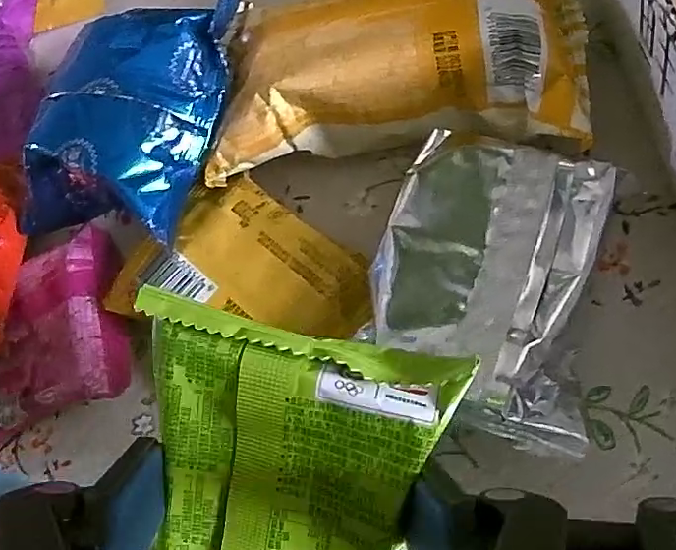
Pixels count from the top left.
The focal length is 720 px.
[request] farther from camera: the point at [234, 0] than the point at [554, 218]? Reply YES or NO.
[reply] YES
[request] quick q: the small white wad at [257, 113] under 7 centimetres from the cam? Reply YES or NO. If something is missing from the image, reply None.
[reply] None
[request] Need to know the nearer one: the green packet at [301, 454] or the point at [27, 54]. If something is missing from the image, reply None.
[reply] The green packet at [301, 454]
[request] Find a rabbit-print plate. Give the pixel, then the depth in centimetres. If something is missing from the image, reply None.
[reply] None
